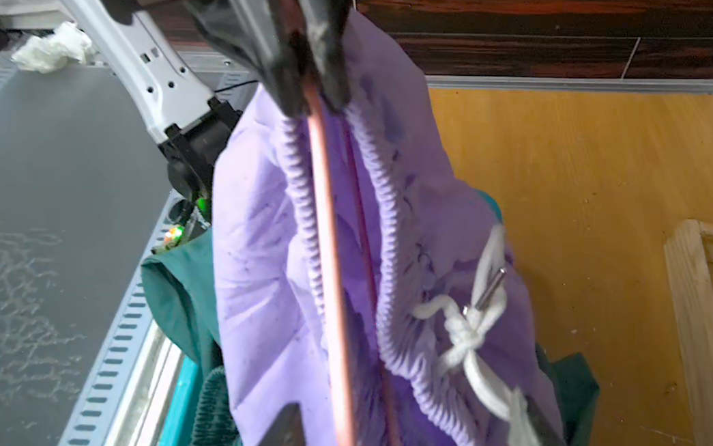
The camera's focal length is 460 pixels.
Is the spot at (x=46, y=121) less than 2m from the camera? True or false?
True.
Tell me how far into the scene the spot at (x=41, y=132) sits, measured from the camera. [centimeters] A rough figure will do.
70cm.
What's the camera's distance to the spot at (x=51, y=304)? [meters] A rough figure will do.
0.54m.
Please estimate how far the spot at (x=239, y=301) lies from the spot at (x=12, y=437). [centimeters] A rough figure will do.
39cm.
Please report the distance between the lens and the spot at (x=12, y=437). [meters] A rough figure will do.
0.47m.
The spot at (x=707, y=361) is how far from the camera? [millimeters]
406mm.
